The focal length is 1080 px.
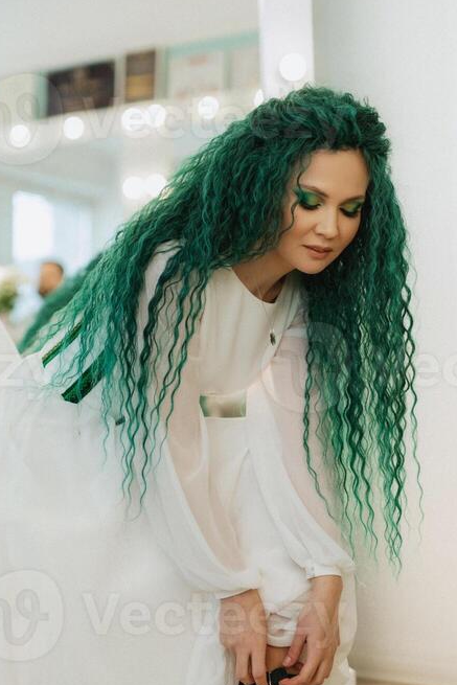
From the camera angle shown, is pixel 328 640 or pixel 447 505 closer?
pixel 328 640

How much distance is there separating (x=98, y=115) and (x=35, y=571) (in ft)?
5.68

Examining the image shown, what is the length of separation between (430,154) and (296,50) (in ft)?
1.30

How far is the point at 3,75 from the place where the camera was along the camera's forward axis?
9.67ft

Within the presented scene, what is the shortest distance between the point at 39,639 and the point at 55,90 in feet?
6.20

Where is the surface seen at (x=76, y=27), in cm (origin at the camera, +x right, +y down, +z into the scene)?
(-41, -86, 298)

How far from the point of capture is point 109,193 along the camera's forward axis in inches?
117

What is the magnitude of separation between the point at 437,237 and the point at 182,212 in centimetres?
103

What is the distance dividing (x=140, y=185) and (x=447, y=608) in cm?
135

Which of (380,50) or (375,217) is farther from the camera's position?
(380,50)

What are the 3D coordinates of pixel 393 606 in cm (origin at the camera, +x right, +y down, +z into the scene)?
(38, 61, 249)

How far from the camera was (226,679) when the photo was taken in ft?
4.97

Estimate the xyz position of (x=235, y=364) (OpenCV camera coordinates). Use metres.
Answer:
(0.01, 0.03, 1.66)

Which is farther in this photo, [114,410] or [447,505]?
[447,505]

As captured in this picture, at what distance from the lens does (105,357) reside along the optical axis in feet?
5.09

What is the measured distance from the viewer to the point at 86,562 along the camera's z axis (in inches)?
60.0

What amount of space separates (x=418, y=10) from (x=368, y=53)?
0.50 ft

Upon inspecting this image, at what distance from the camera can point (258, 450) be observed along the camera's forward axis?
5.37ft

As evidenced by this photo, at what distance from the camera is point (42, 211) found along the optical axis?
2.98m

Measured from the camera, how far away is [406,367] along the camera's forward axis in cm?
169

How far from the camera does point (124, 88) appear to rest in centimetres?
296
